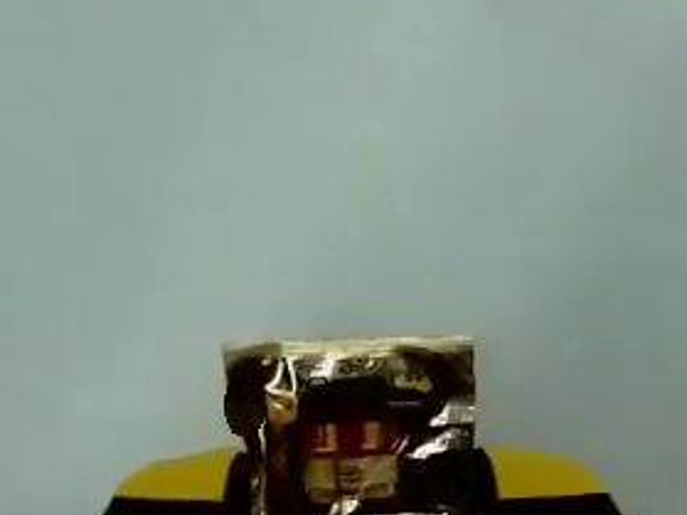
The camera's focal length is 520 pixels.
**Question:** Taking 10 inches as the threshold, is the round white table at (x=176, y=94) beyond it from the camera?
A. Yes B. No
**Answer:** B

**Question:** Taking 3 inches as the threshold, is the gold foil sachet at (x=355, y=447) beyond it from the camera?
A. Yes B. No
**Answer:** A

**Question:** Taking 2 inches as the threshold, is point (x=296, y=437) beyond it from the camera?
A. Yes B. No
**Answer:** A

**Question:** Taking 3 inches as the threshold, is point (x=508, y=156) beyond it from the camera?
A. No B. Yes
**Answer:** B

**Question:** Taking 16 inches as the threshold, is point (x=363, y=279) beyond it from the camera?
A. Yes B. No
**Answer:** B

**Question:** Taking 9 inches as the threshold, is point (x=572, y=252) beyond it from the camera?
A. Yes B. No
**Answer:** B

